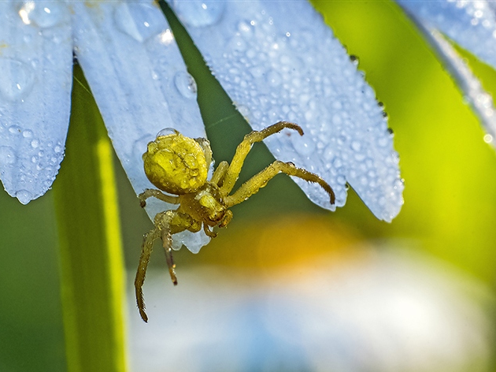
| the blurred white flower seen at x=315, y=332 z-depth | 10.9cm |
